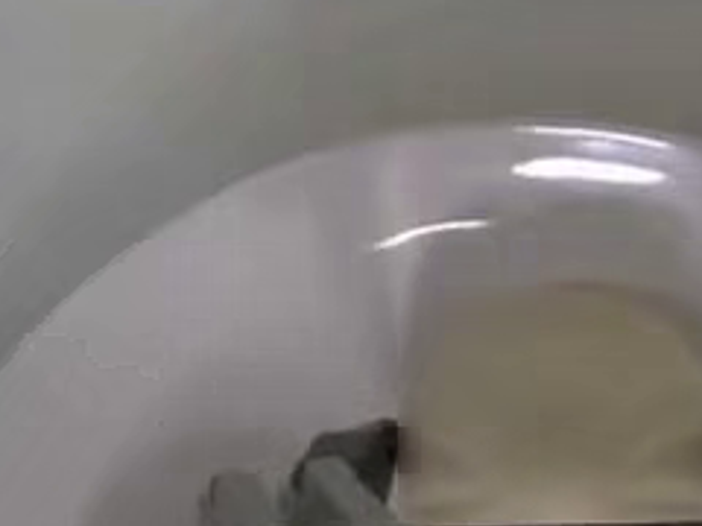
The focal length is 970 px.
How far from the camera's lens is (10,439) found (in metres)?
0.244

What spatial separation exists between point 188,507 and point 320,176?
88mm

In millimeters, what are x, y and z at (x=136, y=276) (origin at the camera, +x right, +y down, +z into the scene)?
(-49, 3, 242)

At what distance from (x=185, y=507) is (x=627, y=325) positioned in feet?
0.387

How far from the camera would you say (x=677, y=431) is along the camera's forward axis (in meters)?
0.221

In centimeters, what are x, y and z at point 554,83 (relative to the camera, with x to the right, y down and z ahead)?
(5.6, -5.0, 26.1)

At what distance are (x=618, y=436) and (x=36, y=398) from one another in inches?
5.37

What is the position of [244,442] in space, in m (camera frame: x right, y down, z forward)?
(-0.025, 0.045, 0.251)

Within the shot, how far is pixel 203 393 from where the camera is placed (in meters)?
0.248

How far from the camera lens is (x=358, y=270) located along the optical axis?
0.244m

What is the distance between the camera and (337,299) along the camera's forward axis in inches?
9.69

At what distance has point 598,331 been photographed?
0.756ft

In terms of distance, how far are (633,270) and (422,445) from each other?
69 millimetres

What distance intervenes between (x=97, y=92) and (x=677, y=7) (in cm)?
16.1

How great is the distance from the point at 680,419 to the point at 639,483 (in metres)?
0.018

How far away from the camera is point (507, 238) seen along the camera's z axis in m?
0.241

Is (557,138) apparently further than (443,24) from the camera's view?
No

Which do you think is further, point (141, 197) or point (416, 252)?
point (141, 197)

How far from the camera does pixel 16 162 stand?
11.01 inches

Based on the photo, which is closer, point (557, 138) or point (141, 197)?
point (557, 138)

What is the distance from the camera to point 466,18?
266 mm
